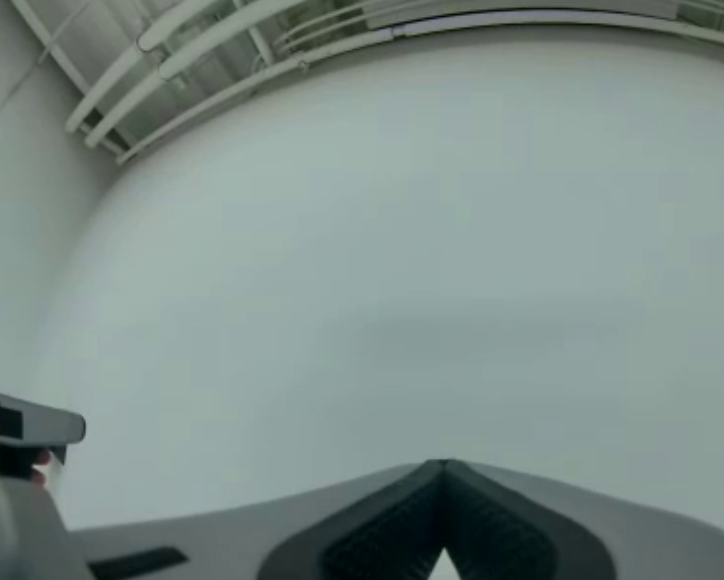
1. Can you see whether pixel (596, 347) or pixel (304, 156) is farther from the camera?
Pixel (304, 156) is deeper.
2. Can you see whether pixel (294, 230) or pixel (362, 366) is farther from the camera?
Pixel (294, 230) is deeper.
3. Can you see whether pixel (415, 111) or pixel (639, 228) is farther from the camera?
Pixel (415, 111) is deeper.
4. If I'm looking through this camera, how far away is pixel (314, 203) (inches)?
Around 24.2 inches.
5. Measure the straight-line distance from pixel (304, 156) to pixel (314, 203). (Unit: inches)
About 8.3 inches apart.
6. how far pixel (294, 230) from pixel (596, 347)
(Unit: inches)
Around 21.5 inches, point to point.
